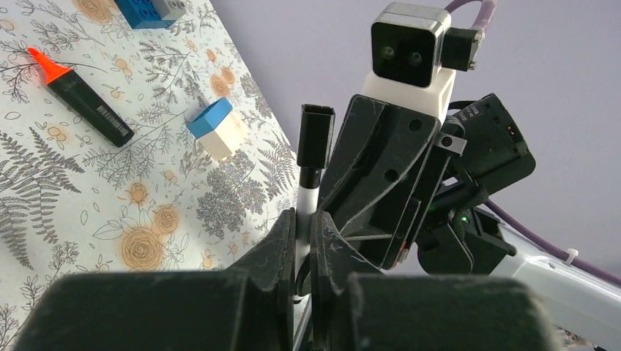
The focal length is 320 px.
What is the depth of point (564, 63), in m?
0.47
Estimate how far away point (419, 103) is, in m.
0.20
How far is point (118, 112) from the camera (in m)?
0.32
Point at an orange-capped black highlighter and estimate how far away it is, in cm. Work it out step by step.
Pixel: (65, 83)
Opposite edges: (68, 104), (87, 85)
Size in pixels = sqrt((87 - 68)**2 + (104 - 85)**2) = 27 px
Actual size ~ 2.4 cm
Depth = focal length * actual size / size in pixels = 320 * 2.4 / 27 = 28.4 cm
